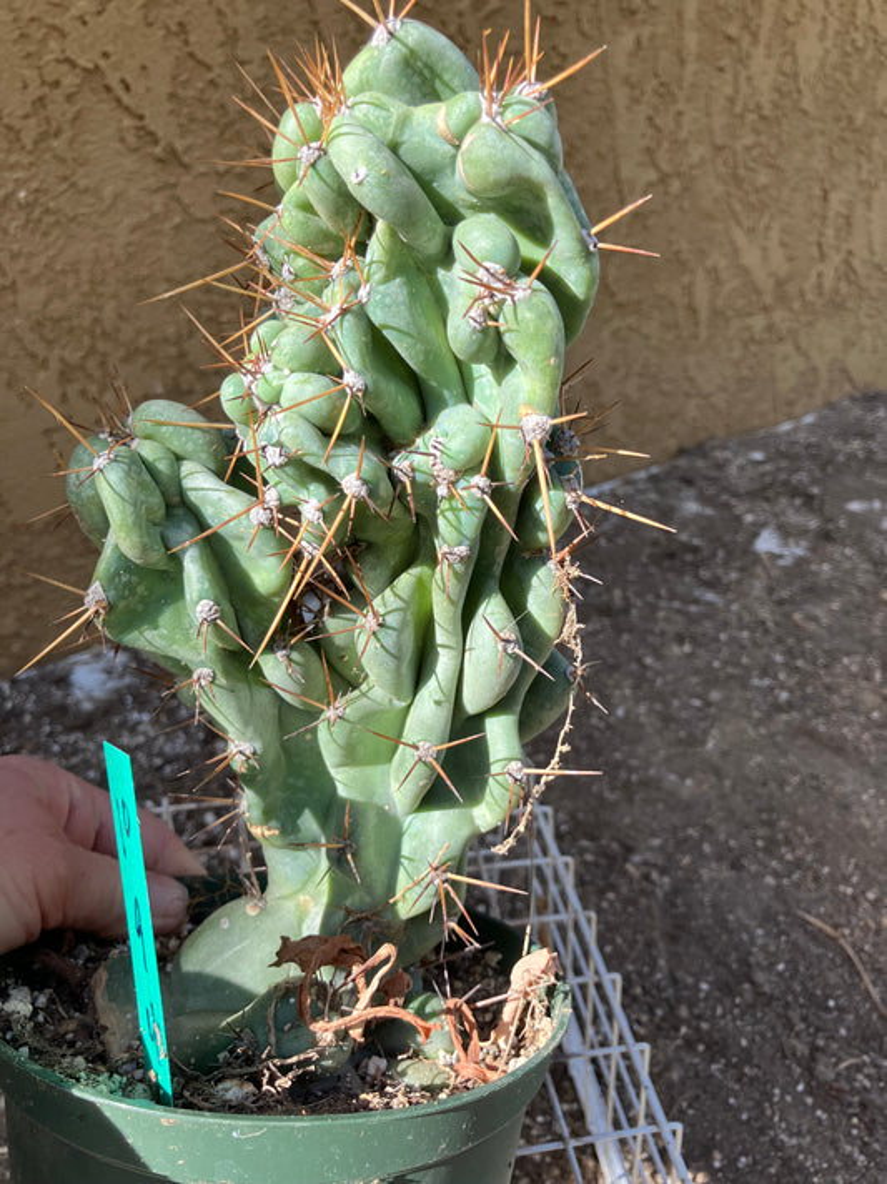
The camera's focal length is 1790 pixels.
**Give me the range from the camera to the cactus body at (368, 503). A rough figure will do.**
0.45 m.

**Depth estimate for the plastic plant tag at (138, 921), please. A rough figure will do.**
0.46 m.

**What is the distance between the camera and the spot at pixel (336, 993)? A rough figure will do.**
0.51 m.

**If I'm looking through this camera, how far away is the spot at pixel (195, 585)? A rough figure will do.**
0.47 m.

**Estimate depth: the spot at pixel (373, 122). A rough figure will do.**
0.45 m.

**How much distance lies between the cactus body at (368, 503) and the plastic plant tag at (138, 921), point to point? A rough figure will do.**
0.12 m.

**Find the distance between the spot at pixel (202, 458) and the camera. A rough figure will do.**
0.49 m.

